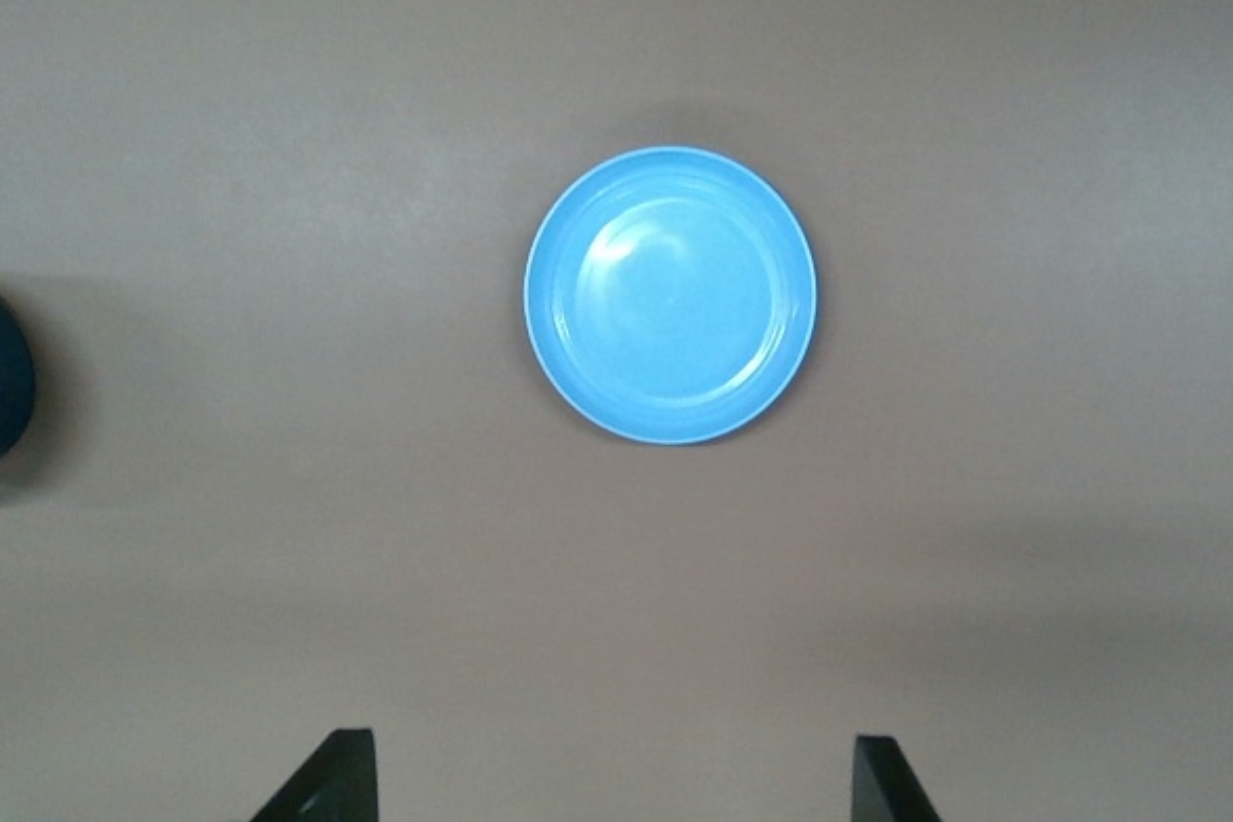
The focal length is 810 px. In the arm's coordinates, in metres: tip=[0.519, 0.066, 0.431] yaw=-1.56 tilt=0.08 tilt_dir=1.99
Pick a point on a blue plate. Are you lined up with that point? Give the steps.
Blue plate: at (667, 294)
Going straight down, the gripper lands at: (698, 450)
Offset right in the image ≈ -0.020 m
Offset up in the image ≈ 0.112 m
Image right, in the arm's axes = (cos(yaw), sin(yaw)) = (cos(-1.56), sin(-1.56)) = (0.011, -1.000)
Image up, in the arm's axes = (-sin(yaw), cos(yaw)) = (1.000, 0.011)
Move = offset right × image right + offset up × image up = -0.020 × (0.011, -1.000) + 0.112 × (1.000, 0.011) = (0.112, 0.021) m
Target = tip + move = (0.519, 0.066) + (0.112, 0.021) = (0.631, 0.087) m
Length of the move = √(0.112² + 0.021²) = 0.114 m
Lined up (within 0.02 m)? 0.114 ≥ 0.02, so no
